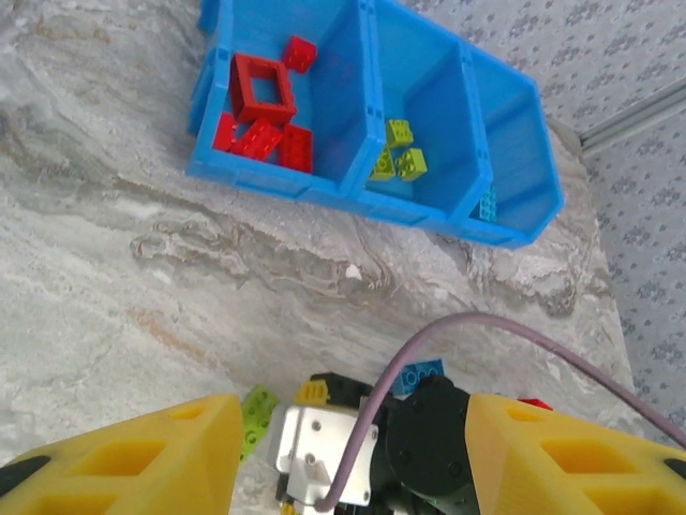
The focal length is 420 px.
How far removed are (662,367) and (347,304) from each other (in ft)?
2.187

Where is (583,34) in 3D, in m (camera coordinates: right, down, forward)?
(0.397, -0.376, 0.701)

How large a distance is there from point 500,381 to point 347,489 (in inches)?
13.01

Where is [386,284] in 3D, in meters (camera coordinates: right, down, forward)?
(0.045, 0.031, 0.495)

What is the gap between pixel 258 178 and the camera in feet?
1.272

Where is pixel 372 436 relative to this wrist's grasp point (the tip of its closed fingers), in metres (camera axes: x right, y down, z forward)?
(0.016, 0.091, 0.204)

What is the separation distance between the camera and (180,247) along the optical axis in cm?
38.0

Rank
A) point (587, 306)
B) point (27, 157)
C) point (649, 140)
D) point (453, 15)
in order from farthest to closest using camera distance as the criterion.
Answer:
point (649, 140)
point (587, 306)
point (453, 15)
point (27, 157)

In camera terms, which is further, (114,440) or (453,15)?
(453,15)

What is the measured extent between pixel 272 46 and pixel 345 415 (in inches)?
16.60

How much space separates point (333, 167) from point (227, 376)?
225 millimetres

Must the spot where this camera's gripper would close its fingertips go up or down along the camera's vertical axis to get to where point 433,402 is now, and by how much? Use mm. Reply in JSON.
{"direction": "down", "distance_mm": 44}

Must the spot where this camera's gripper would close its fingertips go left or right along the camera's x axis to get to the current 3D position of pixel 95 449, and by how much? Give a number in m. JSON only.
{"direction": "left", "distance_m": 0.041}

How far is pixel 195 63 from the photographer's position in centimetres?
44.4

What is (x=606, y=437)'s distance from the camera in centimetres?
6.8

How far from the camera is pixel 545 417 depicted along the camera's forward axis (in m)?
0.075

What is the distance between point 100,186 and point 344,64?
26.8cm

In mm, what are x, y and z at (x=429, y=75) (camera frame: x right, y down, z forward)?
(109, -245, 562)

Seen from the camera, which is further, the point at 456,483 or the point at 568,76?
the point at 568,76

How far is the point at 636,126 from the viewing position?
872mm

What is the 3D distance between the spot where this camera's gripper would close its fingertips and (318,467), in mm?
196

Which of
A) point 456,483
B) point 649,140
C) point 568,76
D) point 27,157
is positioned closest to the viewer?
point 456,483

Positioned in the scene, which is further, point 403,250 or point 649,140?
point 649,140

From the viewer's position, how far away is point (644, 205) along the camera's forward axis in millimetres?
839

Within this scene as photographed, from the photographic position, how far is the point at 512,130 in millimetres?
625

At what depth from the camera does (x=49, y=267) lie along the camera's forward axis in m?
0.321

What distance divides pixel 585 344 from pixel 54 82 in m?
0.777
